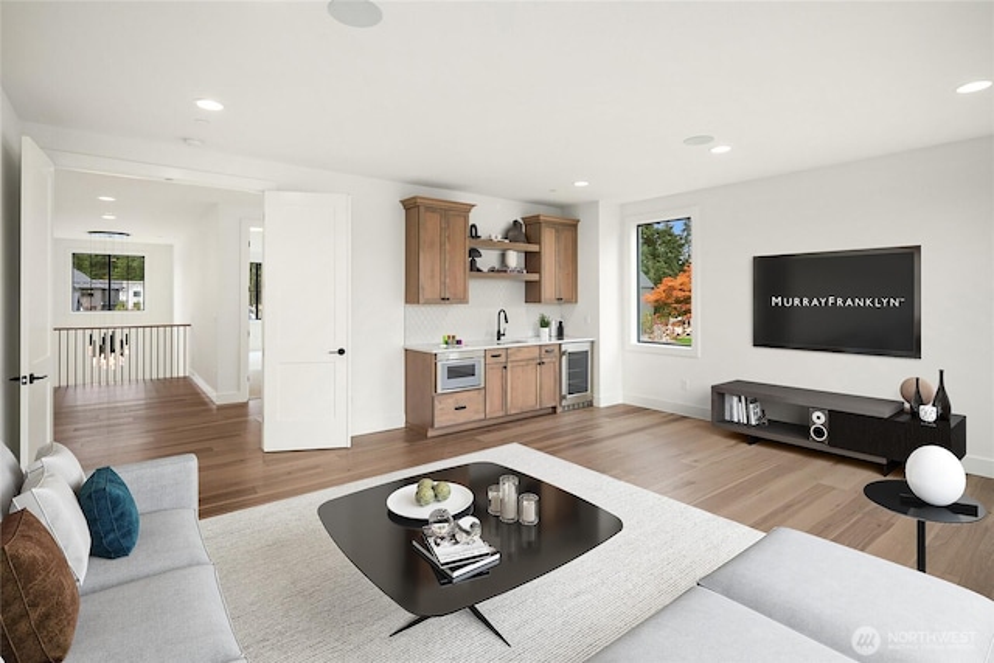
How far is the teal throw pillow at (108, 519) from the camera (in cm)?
191.1
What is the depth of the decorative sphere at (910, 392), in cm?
406.2
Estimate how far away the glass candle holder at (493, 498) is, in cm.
233.8
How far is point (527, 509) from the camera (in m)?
2.234
